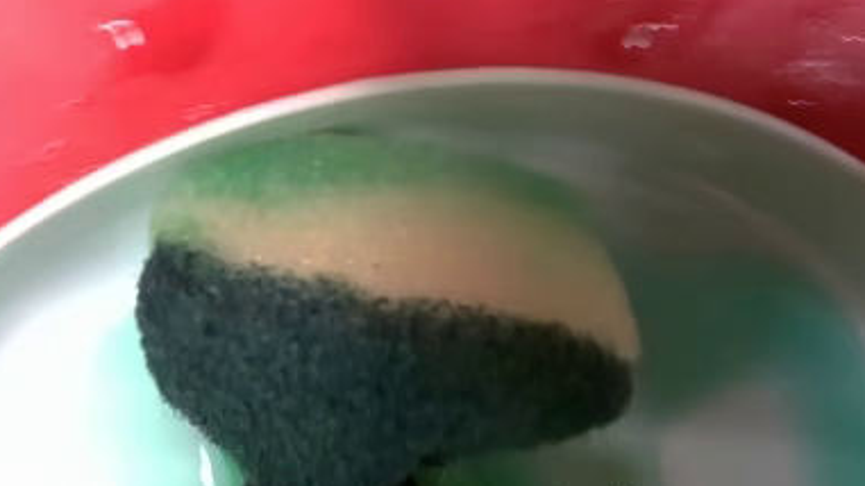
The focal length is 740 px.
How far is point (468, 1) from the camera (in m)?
0.094
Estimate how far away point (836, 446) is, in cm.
11.1
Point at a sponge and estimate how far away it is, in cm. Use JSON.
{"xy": [387, 323], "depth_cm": 7.7}
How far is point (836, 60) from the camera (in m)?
0.103
